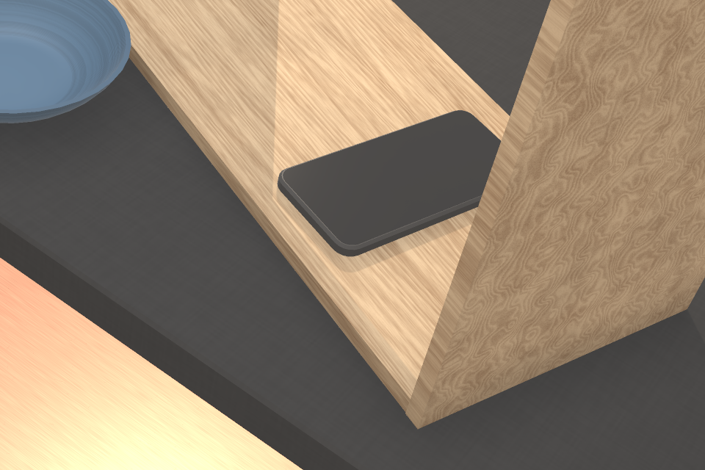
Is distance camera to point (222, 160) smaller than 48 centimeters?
Nope.
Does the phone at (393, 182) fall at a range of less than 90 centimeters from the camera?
Yep.
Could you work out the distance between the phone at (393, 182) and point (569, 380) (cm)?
14.6 centimeters.
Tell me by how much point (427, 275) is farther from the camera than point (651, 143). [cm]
12.4 centimeters.
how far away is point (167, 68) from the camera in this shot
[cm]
73.1 centimeters.
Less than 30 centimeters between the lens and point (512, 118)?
Nope.
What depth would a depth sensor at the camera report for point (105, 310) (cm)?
61.9 centimeters.
